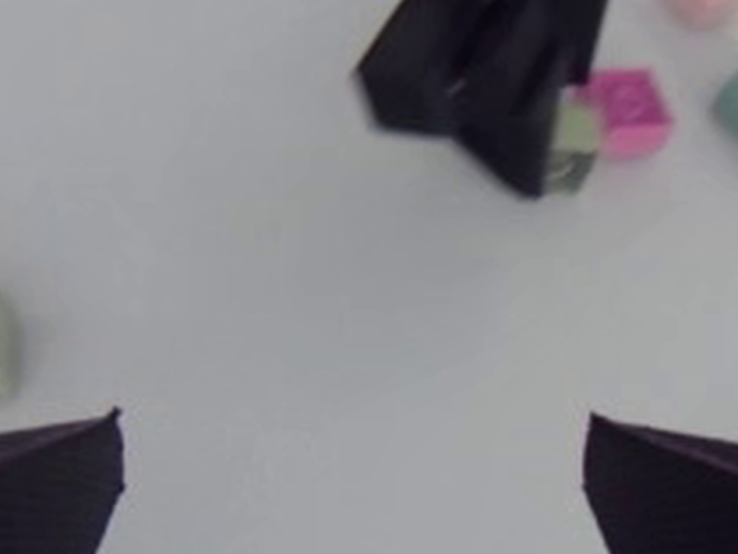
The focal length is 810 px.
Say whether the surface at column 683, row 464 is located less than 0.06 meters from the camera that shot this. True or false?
False.

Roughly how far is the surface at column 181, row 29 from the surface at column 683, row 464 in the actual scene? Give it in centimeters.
30.1 centimeters.

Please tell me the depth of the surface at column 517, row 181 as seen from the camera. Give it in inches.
10.2 inches.

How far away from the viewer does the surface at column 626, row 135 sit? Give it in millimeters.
300 millimeters.

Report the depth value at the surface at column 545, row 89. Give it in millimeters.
219 millimeters.

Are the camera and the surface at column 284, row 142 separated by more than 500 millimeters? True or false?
False.

